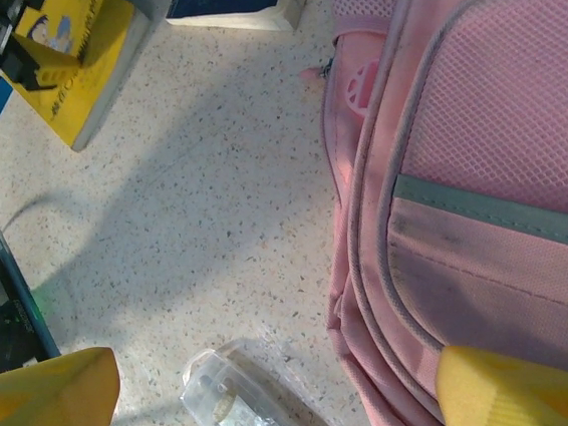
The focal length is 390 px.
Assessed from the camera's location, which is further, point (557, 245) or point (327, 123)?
point (327, 123)

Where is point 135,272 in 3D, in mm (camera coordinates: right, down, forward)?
(-118, 47, 307)

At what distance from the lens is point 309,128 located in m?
0.254

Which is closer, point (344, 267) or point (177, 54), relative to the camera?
point (344, 267)

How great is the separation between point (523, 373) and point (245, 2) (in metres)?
0.280

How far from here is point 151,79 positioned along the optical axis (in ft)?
1.118

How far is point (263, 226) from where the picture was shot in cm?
25.7

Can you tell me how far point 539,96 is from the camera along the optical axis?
135 mm

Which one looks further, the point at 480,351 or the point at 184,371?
the point at 184,371

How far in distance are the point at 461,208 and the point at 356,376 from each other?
82mm

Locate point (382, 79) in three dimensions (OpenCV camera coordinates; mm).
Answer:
(46, -63, 188)

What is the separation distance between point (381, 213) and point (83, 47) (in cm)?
35.7

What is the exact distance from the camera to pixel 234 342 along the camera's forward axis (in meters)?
0.253

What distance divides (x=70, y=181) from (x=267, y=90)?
225 millimetres

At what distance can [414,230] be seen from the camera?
0.476 ft

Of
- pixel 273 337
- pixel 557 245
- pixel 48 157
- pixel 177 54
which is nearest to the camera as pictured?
pixel 557 245

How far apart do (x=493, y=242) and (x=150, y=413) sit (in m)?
0.258

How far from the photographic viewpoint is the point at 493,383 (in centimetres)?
7.2

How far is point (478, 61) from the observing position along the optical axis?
0.149 m

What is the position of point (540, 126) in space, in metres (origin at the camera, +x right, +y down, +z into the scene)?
(0.085, -0.029, 0.133)

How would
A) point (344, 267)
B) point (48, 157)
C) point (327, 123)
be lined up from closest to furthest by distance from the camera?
point (344, 267)
point (327, 123)
point (48, 157)

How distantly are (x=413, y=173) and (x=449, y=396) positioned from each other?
8.6cm

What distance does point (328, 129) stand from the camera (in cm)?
21.3
